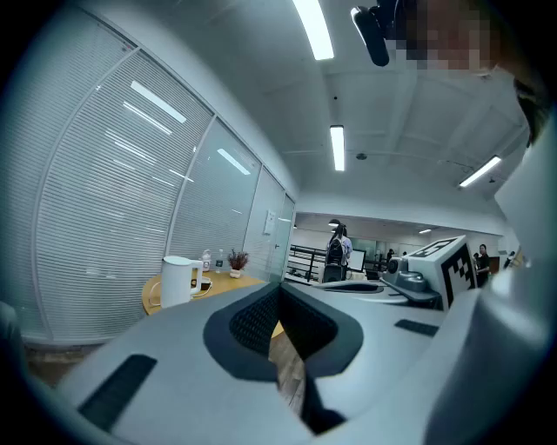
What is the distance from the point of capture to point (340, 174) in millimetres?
3667

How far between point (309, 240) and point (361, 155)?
3903 millimetres

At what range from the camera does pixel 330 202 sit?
3.645 meters

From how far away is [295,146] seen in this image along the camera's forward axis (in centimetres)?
305.3

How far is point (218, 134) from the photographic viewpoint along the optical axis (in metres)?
1.244

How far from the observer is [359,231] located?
4698 mm

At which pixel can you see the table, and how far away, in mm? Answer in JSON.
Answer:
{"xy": [228, 281], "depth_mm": 1020}

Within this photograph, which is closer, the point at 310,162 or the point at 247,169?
the point at 247,169

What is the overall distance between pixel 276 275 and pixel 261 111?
3.443 meters

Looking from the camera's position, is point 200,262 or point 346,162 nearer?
point 200,262

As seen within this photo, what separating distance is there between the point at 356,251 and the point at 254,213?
211.3 cm

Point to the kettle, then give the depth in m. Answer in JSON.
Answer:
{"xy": [176, 281], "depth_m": 0.460}

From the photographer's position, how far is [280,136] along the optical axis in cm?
252.7

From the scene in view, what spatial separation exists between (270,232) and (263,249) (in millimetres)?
379

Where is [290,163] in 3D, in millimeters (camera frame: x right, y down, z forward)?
(293, -1446, 3135)

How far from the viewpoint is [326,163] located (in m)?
3.457

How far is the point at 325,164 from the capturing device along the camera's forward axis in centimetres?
350.4

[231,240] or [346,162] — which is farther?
[346,162]

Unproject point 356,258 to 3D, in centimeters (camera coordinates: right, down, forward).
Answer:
(155.8, 75.1, 235.8)
